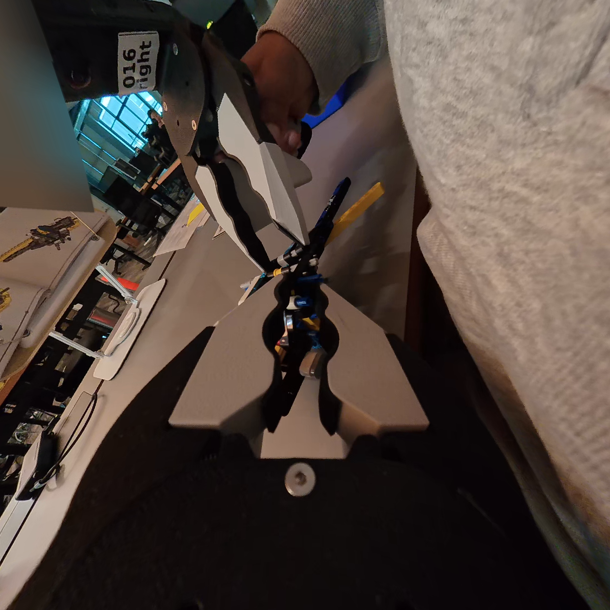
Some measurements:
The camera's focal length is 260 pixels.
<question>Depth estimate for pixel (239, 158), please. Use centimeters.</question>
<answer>Looks like 16.6cm.</answer>
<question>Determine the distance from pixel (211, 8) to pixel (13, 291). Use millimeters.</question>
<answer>About 6528mm.</answer>
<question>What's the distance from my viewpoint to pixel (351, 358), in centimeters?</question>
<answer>It's roughly 8.3cm from the lens.</answer>
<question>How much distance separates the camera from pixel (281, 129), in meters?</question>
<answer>About 0.202m.</answer>
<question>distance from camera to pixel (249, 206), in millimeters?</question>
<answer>Around 210mm.</answer>
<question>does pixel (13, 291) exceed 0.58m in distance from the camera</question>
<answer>No.</answer>
